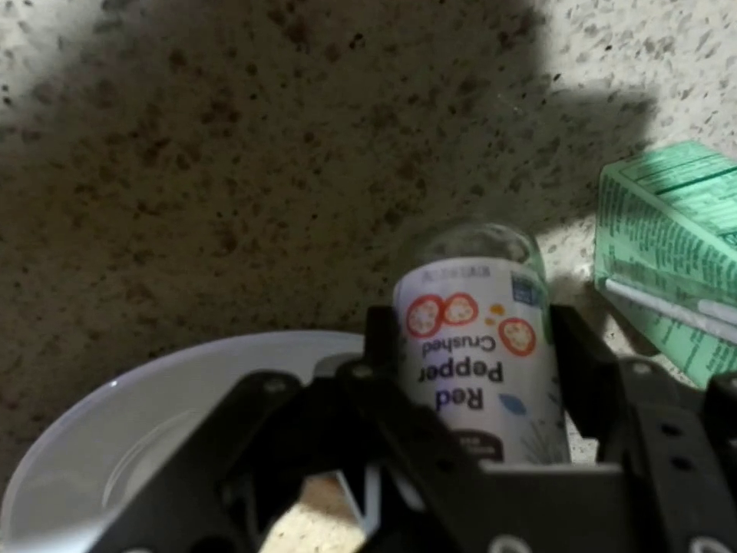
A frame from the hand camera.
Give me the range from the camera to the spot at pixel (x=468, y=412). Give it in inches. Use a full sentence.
The camera sees the spot at pixel (x=468, y=412) at a depth of 5 inches.
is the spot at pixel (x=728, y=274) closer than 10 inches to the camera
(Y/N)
Y
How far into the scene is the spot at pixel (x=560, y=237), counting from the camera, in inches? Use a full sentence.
In this image, the depth of the spot at pixel (x=560, y=237) is roughly 10 inches.
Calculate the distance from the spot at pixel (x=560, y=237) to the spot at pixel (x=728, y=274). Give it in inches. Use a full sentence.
As the crow flies, the spot at pixel (x=560, y=237) to the spot at pixel (x=728, y=274) is 3 inches.
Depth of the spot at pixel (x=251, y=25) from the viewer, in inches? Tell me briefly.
The depth of the spot at pixel (x=251, y=25) is 7 inches.
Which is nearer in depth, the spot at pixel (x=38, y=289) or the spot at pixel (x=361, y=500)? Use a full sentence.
Between the spot at pixel (x=38, y=289) and the spot at pixel (x=361, y=500), the one that comes first in depth is the spot at pixel (x=361, y=500).
